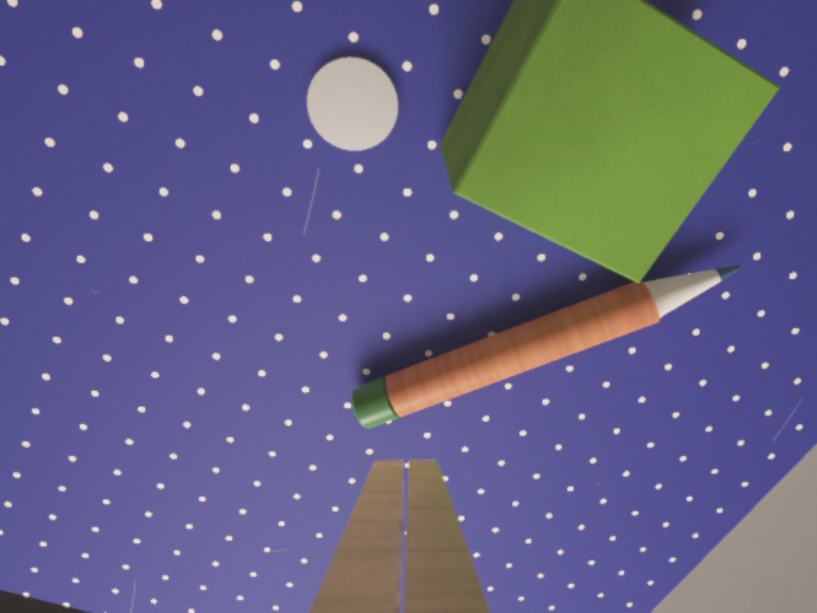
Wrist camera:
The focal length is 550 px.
Query: Please say if the coin located at (353, 103) is on the left or right of the tool.
Result: left
Query: From the wrist camera view, how far is the cube located at (598, 118) from the fingertips? No need to be exact.
Result: 7 cm
Query: Quick check: fingertips to the coin located at (353, 103), along the approach axis, how far? No need to be exact.
Result: 8 cm
Query: Check whether the marker located at (527, 346) lies right of the TCP.
Result: yep
Query: Give the along-axis distance from the fingertip plane to the marker located at (527, 346). No need to be exact.
Result: 7 cm
Query: Along the tool's pointing axis, how far past the tip is the point at (428, 378)? No need to be exact.
Result: 7 cm
